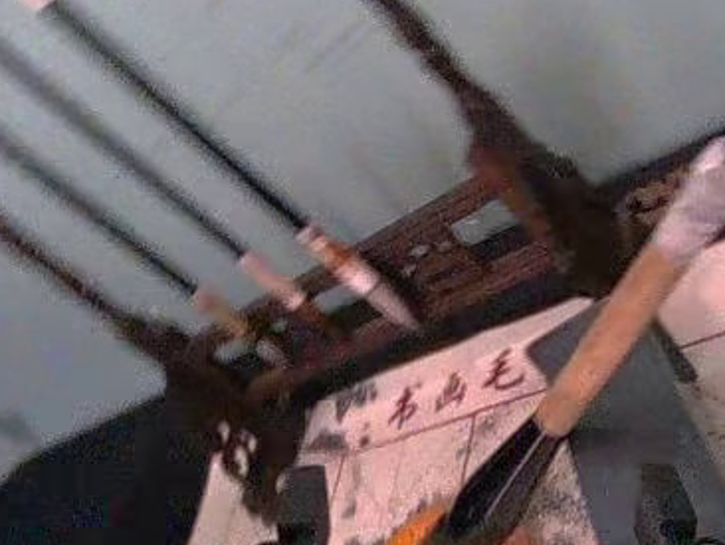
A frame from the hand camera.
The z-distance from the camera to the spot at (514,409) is 0.39 meters.
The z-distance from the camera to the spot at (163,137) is 0.52 meters.
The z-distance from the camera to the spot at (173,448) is 0.66 meters.
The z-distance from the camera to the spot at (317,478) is 0.16 meters.
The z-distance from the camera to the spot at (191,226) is 0.58 meters.
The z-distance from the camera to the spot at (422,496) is 0.40 meters.
